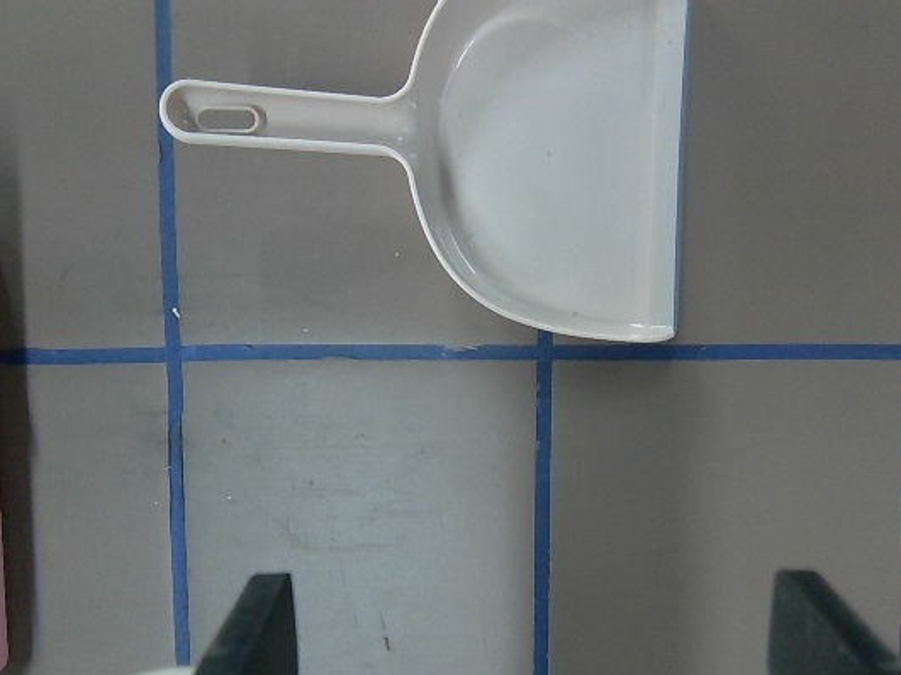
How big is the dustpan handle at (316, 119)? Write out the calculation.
Physical size ~ 13.9 cm
Edge pixels: (159, 109), (412, 126)
Size in the image = sqrt((412 - 159)**2 + (126 - 109)**2) = 254 px
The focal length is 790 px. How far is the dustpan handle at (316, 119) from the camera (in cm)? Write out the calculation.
Depth = focal length * physical size / size in the image = 790 * 13.9 / 254 = 43.2 cm
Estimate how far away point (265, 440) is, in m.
0.51
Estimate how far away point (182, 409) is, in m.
0.51
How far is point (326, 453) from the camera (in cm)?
51.2
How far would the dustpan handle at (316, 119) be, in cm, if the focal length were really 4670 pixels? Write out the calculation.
Depth = focal length * physical size / size in the image = 4670 * 13.9 / 254 = 255.6 cm
